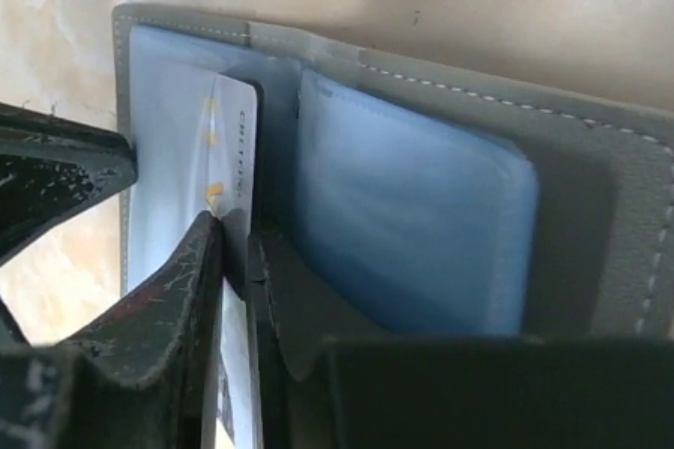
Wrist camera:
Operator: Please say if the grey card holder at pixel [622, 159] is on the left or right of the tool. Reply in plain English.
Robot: Right!
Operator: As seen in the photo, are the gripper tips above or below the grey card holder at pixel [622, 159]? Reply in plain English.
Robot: In the photo, the gripper tips are below the grey card holder at pixel [622, 159].
